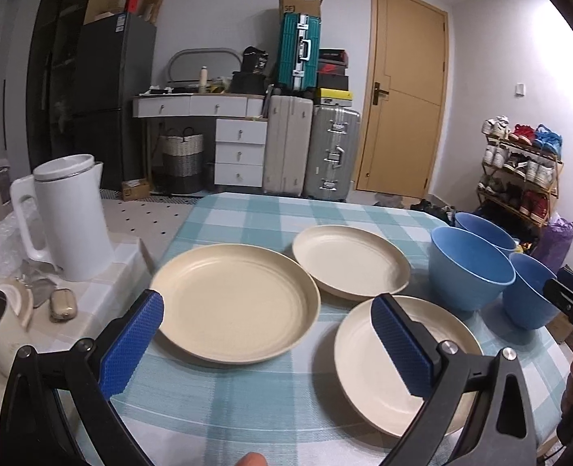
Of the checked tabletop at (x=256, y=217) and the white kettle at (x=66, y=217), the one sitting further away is the checked tabletop.
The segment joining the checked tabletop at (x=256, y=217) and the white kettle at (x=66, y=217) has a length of 453 mm.
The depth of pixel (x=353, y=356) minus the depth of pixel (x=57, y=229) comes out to -82 mm.
